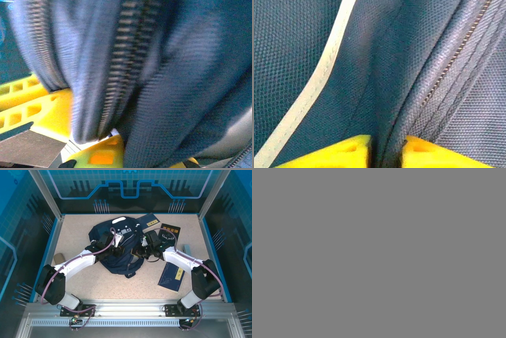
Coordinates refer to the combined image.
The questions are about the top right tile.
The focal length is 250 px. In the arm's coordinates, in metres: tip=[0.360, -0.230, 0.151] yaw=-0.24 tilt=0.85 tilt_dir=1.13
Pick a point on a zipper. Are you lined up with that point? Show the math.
Zipper: at (468, 24)
Where the gripper would land, going straight down: (384, 148)
Gap right in the picture ≈ 0.021 m
Gap up in the picture ≈ 0.037 m
Picture right, in the arm's axes = (cos(yaw), sin(yaw)) = (cos(-0.24), sin(-0.24)) = (0.971, -0.238)
Picture up, in the arm's axes = (-sin(yaw), cos(yaw)) = (0.238, 0.971)
Move = gap right · picture right + gap up · picture up = 0.021 · (0.971, -0.238) + 0.037 · (0.238, 0.971) = (0.029, 0.031) m
New position = tip + move = (0.360, -0.230) + (0.029, 0.031) = (0.389, -0.199) m
Length of the move = √(0.029² + 0.031²) = 0.042 m
Lined up (within 0.02 m)? 0.042 ≥ 0.02, so no
